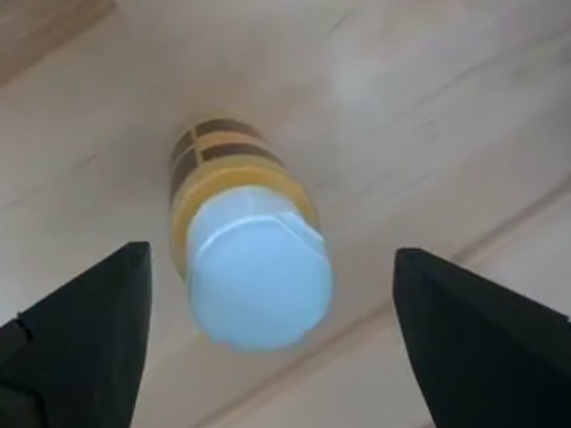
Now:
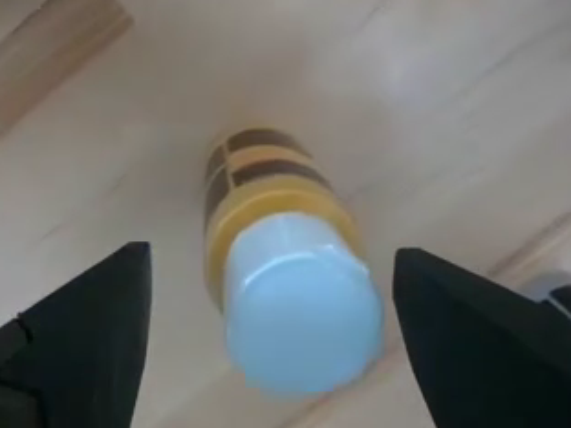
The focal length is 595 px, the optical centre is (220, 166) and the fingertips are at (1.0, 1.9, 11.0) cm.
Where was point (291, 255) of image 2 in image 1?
[255, 217]
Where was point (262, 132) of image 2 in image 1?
[228, 122]
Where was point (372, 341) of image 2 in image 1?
[324, 302]
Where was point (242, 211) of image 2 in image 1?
[210, 182]
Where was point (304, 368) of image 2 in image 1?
[260, 325]
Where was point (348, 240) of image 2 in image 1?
[307, 218]
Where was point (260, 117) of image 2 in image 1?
[226, 109]
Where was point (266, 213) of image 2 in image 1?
[232, 185]
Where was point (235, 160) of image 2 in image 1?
[203, 141]
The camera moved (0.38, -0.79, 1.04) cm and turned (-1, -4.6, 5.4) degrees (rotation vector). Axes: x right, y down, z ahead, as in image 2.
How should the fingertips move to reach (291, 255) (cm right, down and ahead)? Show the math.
Match in image 1: (255, 217)
Lens distortion: small
Corrected for the turn = (255, 217) rotated by (1, 4.6, -5.4) degrees = (307, 201)
Parallax in y = 201 - 255 = -54 px
Pixels from centre = 201 - 166 = 35 px
Depth = (focal length * move down - pixels from centre * move ahead) / parallax = (595 * (-0.79) - 35 * 1.04) / (-54) = (-470.05 - 36.4) / (-54) = -506.45 / (-54) = 9.4 cm
Right of the camera = (x - centre x) * depth / focal length = (291 - 220) * 9.4 / 595 = 1.1 cm
Down from the camera = (y - centre y) * depth / focal length = (255 - 166) * 9.4 / 595 = 1.4 cm
Offset = (right, down, depth) - fingertips = (1.1, 1.4, 9.4) - (1.0, 1.9, 11.0) = (0.1, -0.5, -1.6) cm
Would closing now pinch that exact spot? maybe
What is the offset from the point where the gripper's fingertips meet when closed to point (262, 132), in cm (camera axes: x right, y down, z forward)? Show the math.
Match in image 1: (228, 122)
Lens distortion: small
Corrected for the turn = (228, 122) rotated by (1, 4.6, -5.4) degrees = (271, 109)
Parallax in y = 109 - 132 = -23 px
Pixels from centre = 109 - 166 = -57 px
Depth = (focal length * move down - pixels from centre * move ahead) / parallax = (595 * (-0.79) - (-57) * 1.04) / (-23) = (-470.05 - (-59.28)) / (-23) = -410.77 / (-23) = 17.9 cm
Right of the camera = (x - centre x) * depth / focal length = (262 - 220) * 17.9 / 595 = 1.3 cm
Down from the camera = (y - centre y) * depth / focal length = (132 - 166) * 17.9 / 595 = -1.0 cm
Offset = (right, down, depth) - fingertips = (1.3, -1.0, 17.9) - (1.0, 1.9, 11.0) = (0.3, -2.9, 6.9) cm
Would closing now pinch that exact spot? no
